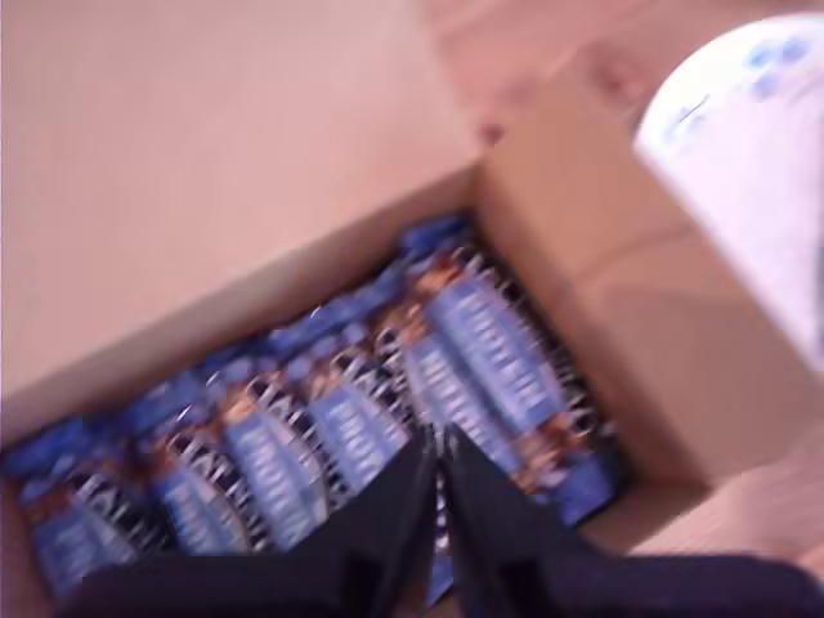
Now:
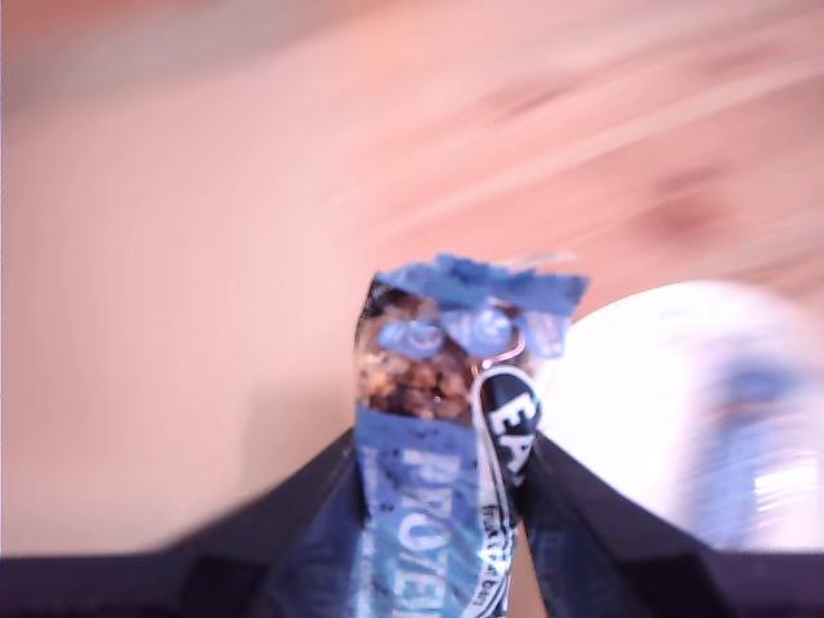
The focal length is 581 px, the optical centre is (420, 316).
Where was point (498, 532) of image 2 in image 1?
moved
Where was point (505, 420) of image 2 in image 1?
moved
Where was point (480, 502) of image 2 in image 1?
moved
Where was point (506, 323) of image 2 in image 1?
moved
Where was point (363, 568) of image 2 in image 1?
moved
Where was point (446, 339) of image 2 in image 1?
moved
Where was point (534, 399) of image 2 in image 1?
moved
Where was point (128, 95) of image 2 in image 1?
out of view
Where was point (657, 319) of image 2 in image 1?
[742, 70]
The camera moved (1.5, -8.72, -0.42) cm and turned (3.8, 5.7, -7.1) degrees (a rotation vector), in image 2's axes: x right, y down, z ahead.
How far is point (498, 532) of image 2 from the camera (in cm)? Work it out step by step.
Match in image 1: it moved, so can't triangulate
Estimated depth ≈ 10.4 cm
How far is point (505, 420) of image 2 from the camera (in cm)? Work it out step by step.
Match in image 1: it moved, so can't triangulate
Estimated depth ≈ 9.9 cm
